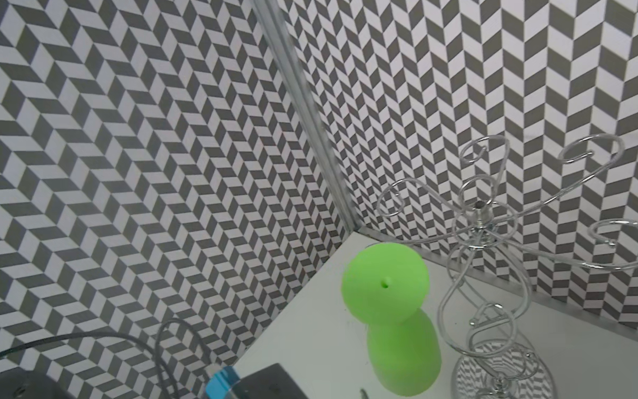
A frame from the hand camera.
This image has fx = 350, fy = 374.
Question: What's the 3D distance the spot at pixel (314, 9) to the spot at pixel (454, 142)?
[1] 20.9 inches
[2] 65.9 inches
[3] 11.7 inches
[4] 37.1 inches
Answer: 3

Question: At what distance from the camera does the spot at pixel (310, 304) appear?
[1] 14.7 inches
[2] 29.2 inches
Answer: 2

Question: depth from camera for the spot at pixel (11, 111)
[1] 11.2 inches
[2] 18.5 inches
Answer: 2

